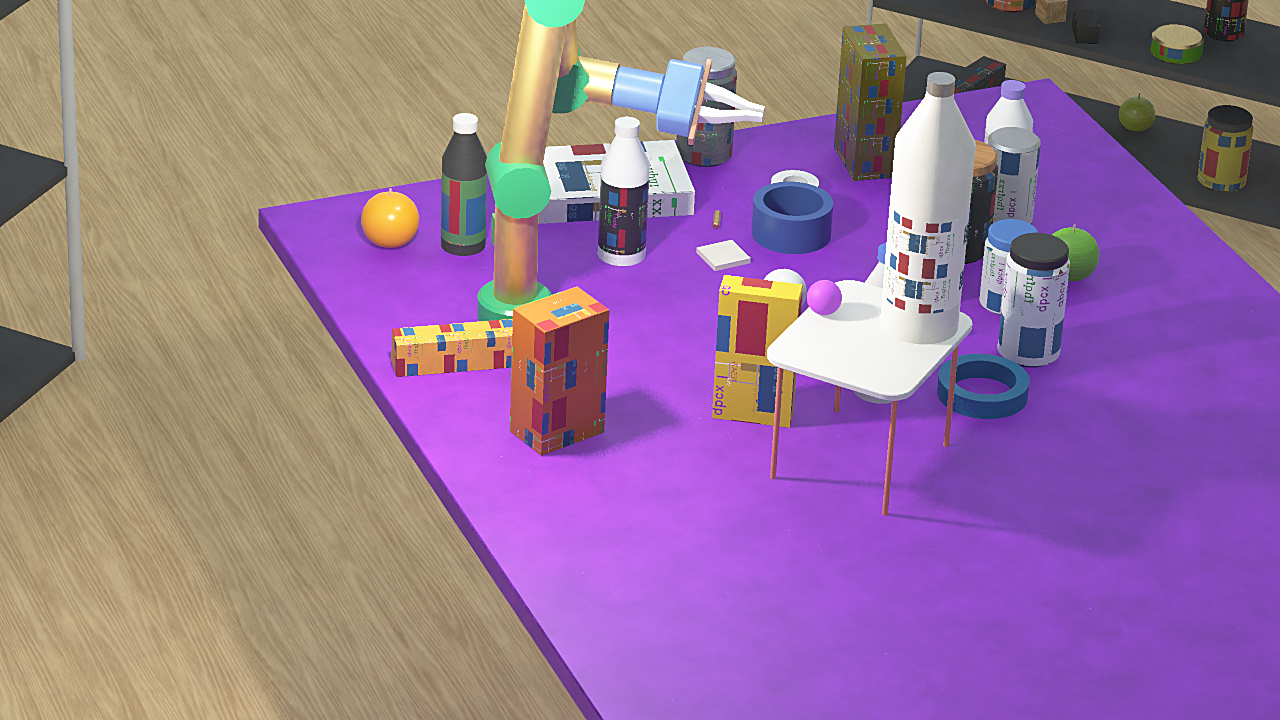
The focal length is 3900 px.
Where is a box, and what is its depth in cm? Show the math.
Pixel: (869, 100)
Endpoints: (864, 179), (876, 24)
Apparent size = sqrt((876 - 864)^2 + (179 - 24)^2) = 155 px
Physical size: about 19.9 cm
Depth = focal length * physical size / apparent size = 3900 * 19.9 / 155 = 500.7 cm
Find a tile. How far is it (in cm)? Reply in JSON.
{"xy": [723, 255], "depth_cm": 482.3}
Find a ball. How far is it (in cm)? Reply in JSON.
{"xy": [824, 297], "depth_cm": 437.0}
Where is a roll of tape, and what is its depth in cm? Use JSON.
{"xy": [981, 401], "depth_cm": 452.5}
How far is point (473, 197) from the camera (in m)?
4.77
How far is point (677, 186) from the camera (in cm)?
491.3
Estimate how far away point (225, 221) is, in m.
6.29
